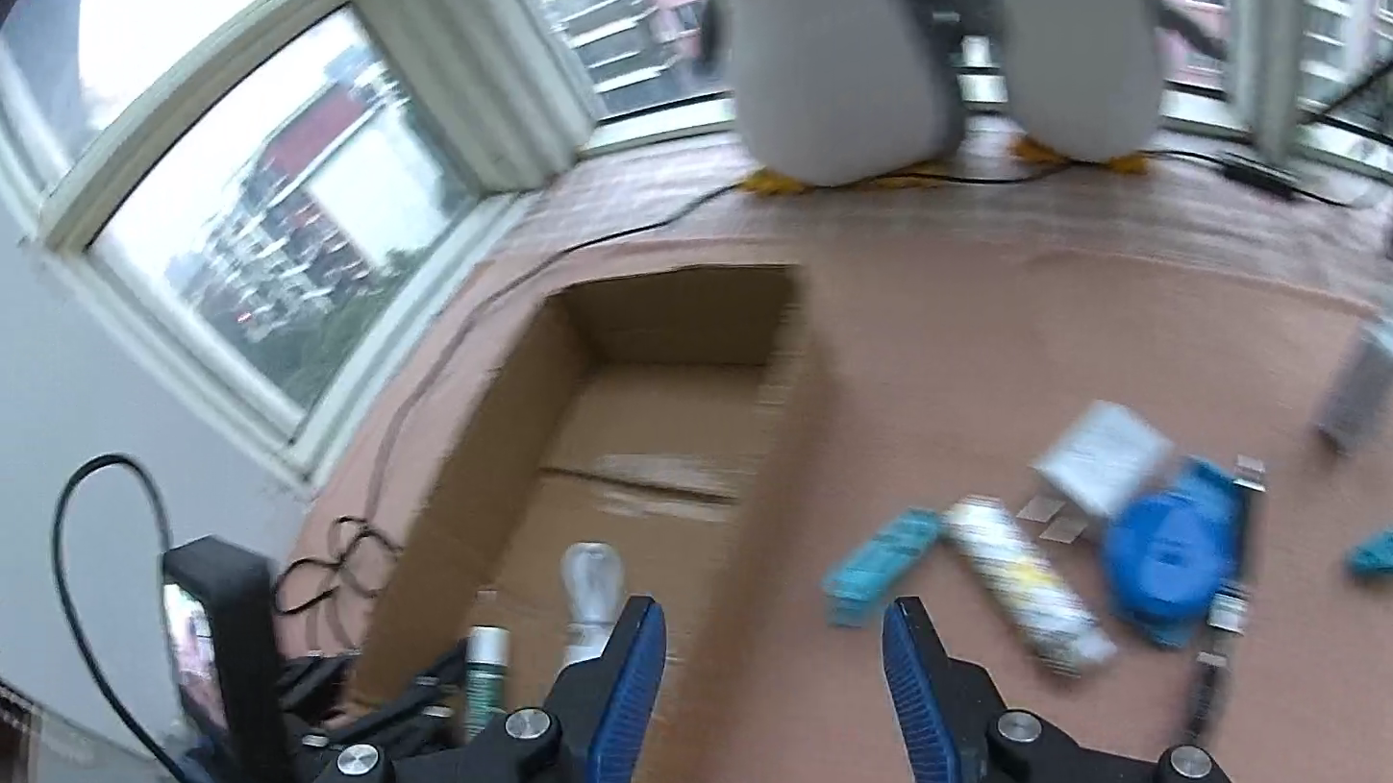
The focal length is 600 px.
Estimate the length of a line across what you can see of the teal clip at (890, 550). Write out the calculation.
Actual size ≈ 6.0 cm
Edges: (829, 622), (926, 509)
Apparent size = √((926 - 829)² + (622 - 509)²) = 149 px
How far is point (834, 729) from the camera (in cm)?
20.8
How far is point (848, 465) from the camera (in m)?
0.268
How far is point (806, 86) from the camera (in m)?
0.327
